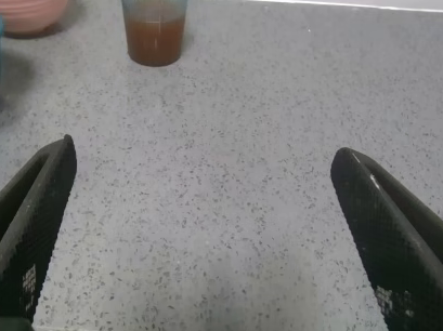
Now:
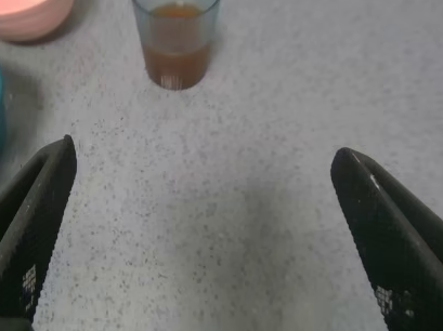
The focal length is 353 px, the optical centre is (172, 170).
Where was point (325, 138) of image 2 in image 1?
[288, 97]
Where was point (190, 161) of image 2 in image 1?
[168, 111]
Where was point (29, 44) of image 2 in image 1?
[24, 38]
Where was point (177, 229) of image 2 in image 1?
[157, 158]
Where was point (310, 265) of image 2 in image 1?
[286, 182]
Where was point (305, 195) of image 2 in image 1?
[276, 133]
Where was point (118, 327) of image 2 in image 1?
[99, 234]
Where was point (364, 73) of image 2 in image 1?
[315, 57]
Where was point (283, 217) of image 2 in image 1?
[257, 149]
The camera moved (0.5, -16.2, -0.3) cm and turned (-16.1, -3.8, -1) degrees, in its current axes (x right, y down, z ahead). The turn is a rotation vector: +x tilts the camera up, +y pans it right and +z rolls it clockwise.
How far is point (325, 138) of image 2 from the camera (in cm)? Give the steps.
Match in image 1: (288, 97)
Lens distortion: small
Without the rotation = (288, 97) rotated by (16.1, 3.8, 1) degrees = (331, -17)
Shift in y = -17 - 138 = -155 px
Pixels from centre = -17 - 170 = -187 px
Depth = (focal length * move down - pixels from centre * move ahead) / shift = (353 * (-16.2) - (-187) * (-0.3)) / (-155) = (-5718.6 - 56.1) / (-155) = -5774.7 / (-155) = 37.3 cm
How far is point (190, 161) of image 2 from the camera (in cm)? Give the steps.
Match in image 1: (168, 111)
Lens distortion: small
Without the rotation = (168, 111) rotated by (16.1, 3.8, 1) degrees = (194, 1)
Shift in y = 1 - 161 = -160 px
Pixels from centre = 1 - 170 = -169 px
Depth = (focal length * move down - pixels from centre * move ahead) / shift = (353 * (-16.2) - (-169) * (-0.3)) / (-160) = (-5718.6 - 50.7) / (-160) = -5769.3 / (-160) = 36.1 cm
